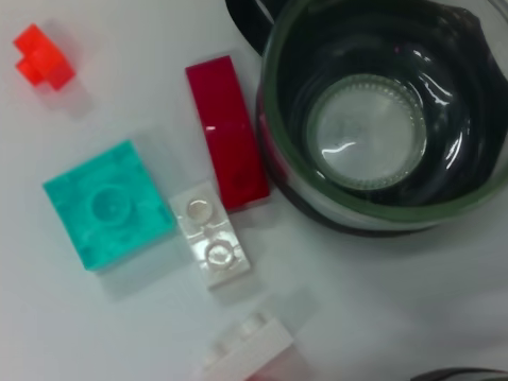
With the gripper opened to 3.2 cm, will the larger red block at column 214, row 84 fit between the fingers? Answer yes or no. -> yes
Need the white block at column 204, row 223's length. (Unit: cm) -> 3.3 cm
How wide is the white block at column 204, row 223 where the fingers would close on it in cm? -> 1.5 cm
